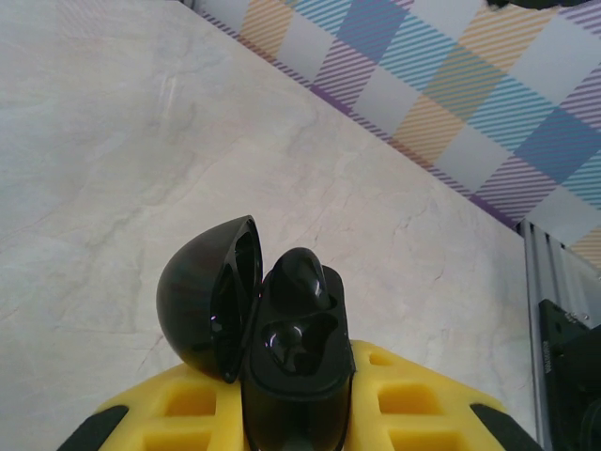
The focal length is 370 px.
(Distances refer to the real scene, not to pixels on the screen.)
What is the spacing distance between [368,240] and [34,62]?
384 mm

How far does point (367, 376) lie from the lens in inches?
2.68

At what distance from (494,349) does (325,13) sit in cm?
56.9

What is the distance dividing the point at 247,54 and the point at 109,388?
555 millimetres

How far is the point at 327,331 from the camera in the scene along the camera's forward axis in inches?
3.01

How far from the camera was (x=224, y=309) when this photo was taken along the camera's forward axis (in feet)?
0.22

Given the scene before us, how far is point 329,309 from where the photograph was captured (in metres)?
0.08

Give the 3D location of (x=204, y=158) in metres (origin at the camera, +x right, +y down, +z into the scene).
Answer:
(-0.092, -0.069, 0.371)

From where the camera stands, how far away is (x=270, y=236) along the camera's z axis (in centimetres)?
33.5

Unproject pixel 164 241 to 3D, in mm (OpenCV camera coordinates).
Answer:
(-100, 11, 282)

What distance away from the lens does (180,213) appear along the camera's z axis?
30.8 centimetres

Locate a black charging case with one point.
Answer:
(299, 366)

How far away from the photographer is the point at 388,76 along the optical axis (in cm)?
62.3

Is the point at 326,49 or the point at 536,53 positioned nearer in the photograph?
the point at 536,53

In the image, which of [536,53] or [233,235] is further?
[536,53]

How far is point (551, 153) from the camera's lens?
22.33 inches

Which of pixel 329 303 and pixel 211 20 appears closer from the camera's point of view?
pixel 329 303

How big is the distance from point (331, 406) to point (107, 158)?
1.043ft
